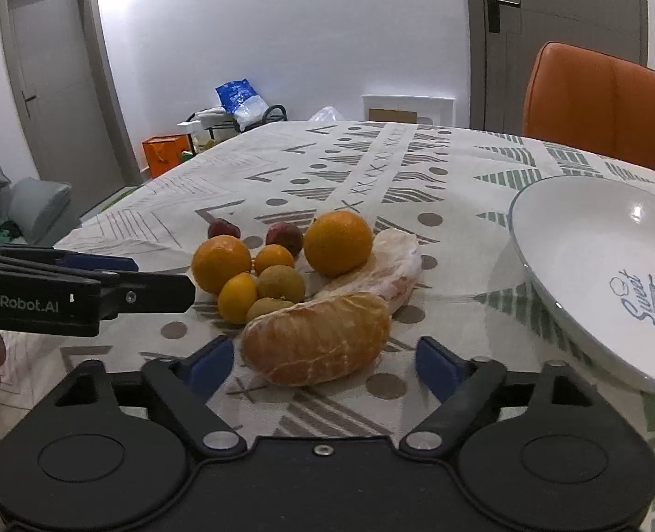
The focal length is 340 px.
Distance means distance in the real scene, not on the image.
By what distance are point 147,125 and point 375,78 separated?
6.076 ft

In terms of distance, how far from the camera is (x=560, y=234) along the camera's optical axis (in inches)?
7.82

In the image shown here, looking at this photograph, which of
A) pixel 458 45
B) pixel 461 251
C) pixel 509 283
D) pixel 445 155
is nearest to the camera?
pixel 509 283

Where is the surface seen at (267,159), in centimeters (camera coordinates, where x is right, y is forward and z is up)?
(-7.1, 39.5, 12.8)

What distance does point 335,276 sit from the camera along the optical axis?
202 mm

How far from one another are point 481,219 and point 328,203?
11.9cm

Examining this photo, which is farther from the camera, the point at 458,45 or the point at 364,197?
the point at 458,45

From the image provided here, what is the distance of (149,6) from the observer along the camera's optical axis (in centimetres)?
162.9

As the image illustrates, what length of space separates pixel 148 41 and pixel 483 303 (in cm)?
266.6

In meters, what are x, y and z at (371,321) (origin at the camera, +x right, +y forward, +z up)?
(0.019, 0.149, -0.024)

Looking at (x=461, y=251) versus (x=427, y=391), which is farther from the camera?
(x=461, y=251)

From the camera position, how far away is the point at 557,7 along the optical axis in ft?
2.954

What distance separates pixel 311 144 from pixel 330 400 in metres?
0.347

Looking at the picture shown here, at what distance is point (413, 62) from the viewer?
1.378 m

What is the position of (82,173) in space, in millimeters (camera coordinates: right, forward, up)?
(-1813, 2019, 676)

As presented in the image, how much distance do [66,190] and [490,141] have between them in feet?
5.138

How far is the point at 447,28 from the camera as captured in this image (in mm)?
1207

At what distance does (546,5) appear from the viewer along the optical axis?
0.921m

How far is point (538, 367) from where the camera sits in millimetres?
138

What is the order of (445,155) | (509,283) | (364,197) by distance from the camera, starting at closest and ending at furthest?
(509,283)
(364,197)
(445,155)

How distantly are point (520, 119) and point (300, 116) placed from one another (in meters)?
1.157

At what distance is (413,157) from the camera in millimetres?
343

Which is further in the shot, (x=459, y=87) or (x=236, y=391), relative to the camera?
(x=459, y=87)
